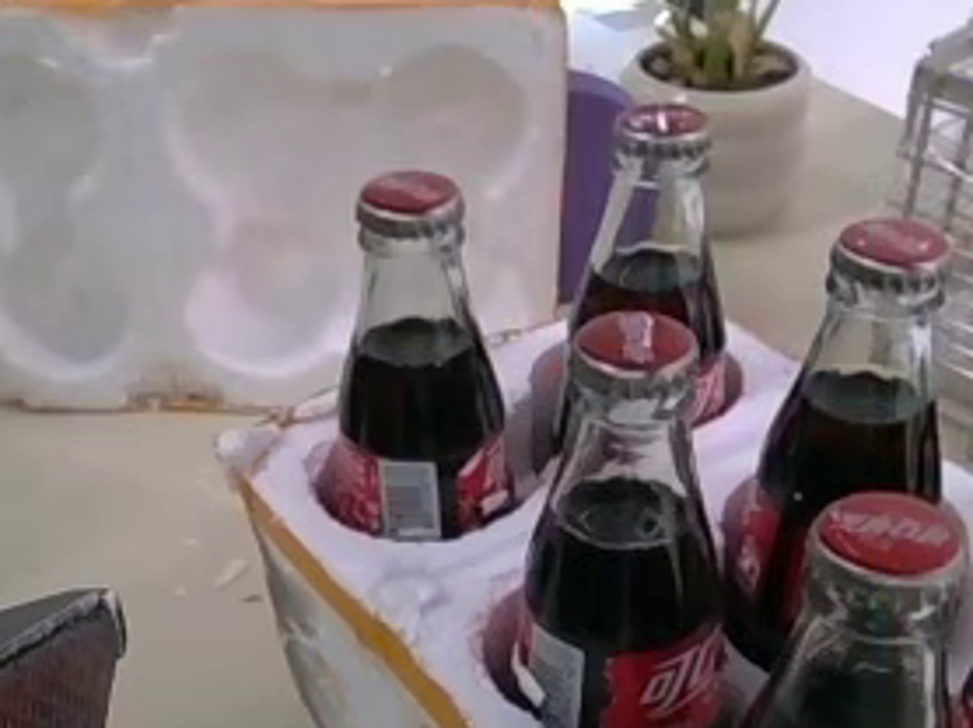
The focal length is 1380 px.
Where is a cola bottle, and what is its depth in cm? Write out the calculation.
Location: (414, 463)
Opposite edges: (414, 173), (414, 537)
Apparent span = 537 - 173 = 364 px
Physical span ≈ 9.8 cm
Distance from the camera = focal length × physical span / apparent span = 1380 × 9.8 / 364 = 37.2 cm
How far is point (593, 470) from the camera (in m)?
0.307
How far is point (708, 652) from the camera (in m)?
0.327
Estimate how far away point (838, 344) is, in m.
0.335
